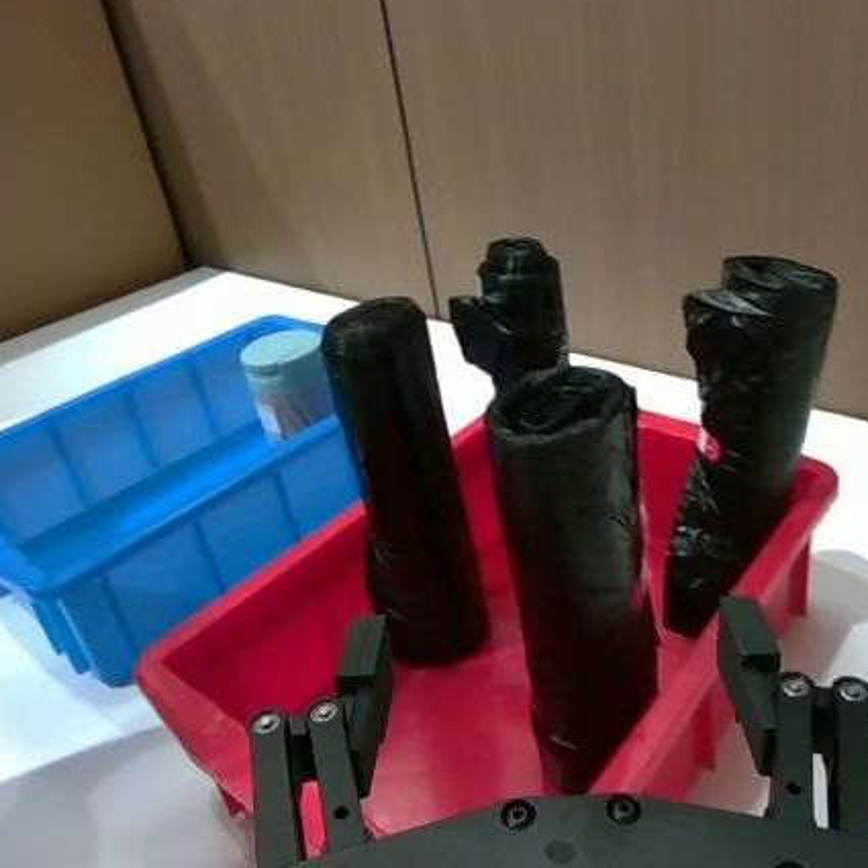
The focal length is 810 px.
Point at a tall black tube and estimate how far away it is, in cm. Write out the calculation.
Location: (423, 570)
Edges: (362, 491), (456, 471)
Size in pixels = √((456 - 362)² + (491 - 471)²) = 96 px
Actual size ≈ 3.8 cm
Depth = focal length · actual size / size in pixels = 810 · 3.8 / 96 = 32.1 cm
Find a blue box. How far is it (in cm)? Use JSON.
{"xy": [123, 505], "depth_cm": 50.3}
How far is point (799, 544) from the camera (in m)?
0.31
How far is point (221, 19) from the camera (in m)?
0.73
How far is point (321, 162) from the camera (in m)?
0.74
